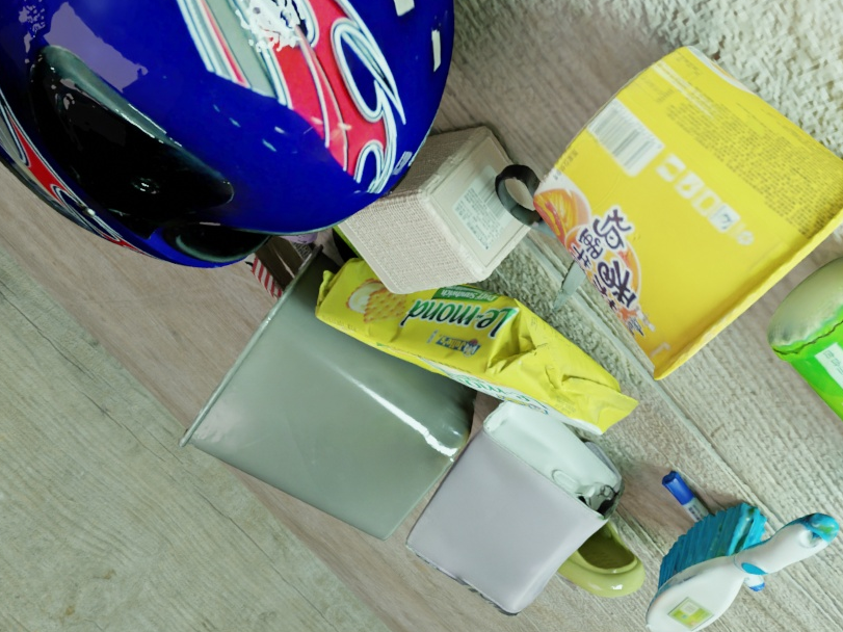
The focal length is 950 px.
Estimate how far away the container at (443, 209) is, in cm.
67.3
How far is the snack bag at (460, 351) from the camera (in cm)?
77.1
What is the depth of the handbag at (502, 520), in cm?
93.1
